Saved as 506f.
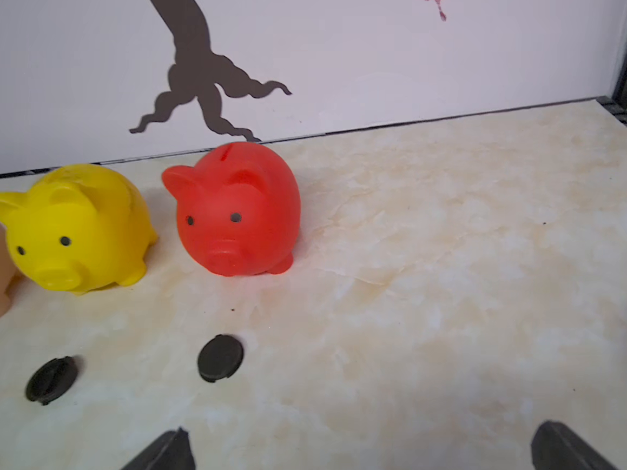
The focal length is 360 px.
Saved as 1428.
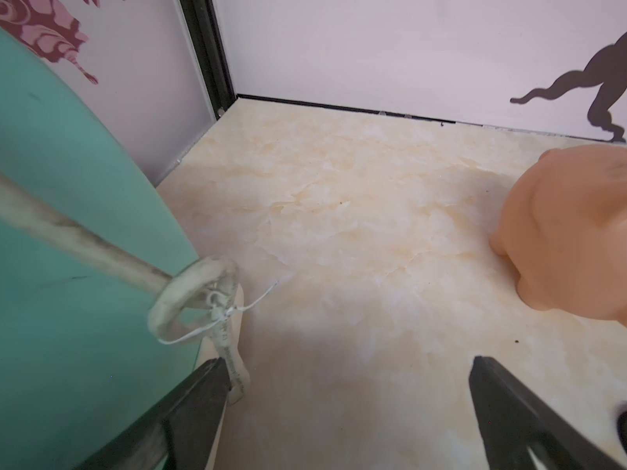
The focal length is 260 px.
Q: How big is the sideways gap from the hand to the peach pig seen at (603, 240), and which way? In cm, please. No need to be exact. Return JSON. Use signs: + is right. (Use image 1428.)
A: {"right_cm": 14}
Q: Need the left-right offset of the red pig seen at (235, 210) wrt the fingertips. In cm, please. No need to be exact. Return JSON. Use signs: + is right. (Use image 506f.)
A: {"right_cm": -10}
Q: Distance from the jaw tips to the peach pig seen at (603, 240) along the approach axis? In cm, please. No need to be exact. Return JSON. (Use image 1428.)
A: {"value_cm": 6}
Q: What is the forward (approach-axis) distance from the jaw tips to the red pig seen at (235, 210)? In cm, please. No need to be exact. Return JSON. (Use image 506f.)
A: {"value_cm": 20}
